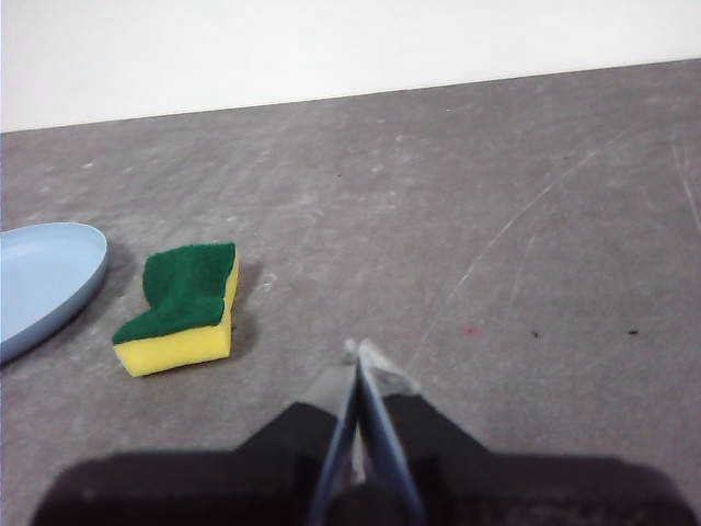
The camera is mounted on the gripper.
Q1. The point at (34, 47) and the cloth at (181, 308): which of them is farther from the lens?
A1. the point at (34, 47)

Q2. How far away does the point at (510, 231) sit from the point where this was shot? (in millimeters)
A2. 384 millimeters

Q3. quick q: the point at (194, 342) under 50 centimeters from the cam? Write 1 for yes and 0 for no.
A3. 1

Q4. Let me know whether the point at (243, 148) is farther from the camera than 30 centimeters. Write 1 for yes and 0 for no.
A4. 1

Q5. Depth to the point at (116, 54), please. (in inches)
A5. 31.0 inches

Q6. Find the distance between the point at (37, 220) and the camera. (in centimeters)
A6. 54.2 centimeters

